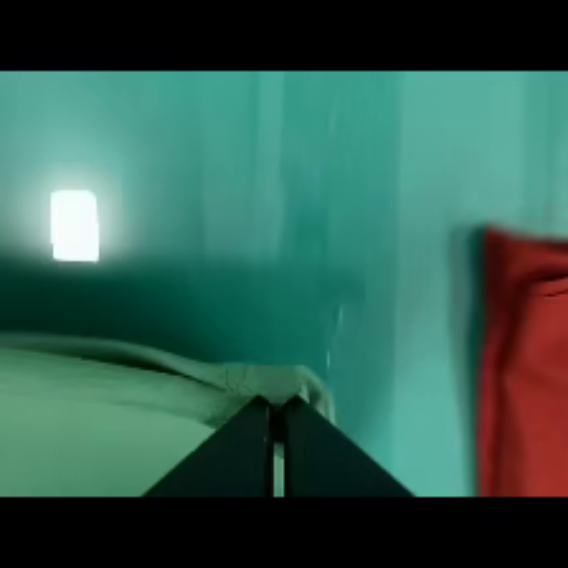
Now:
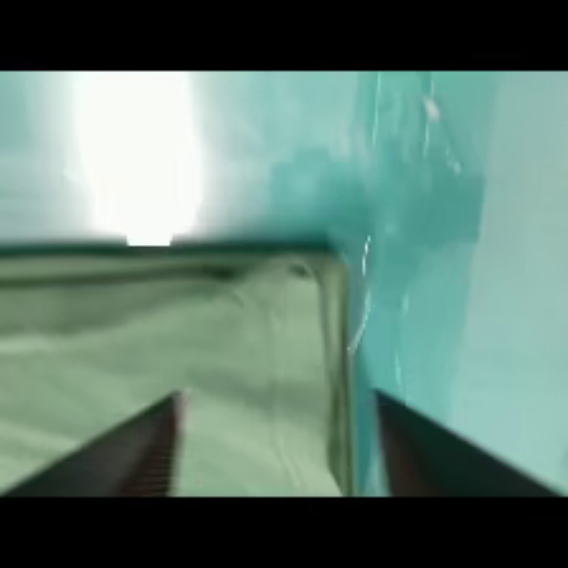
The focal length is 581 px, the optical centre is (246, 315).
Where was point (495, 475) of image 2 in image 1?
on the gripper
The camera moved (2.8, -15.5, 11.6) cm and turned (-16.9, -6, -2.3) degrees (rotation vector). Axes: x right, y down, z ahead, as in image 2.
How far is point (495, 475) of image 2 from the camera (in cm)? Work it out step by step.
In image 1: it moves with the camera, so can't triangulate
Estimated depth: about 11.1 cm
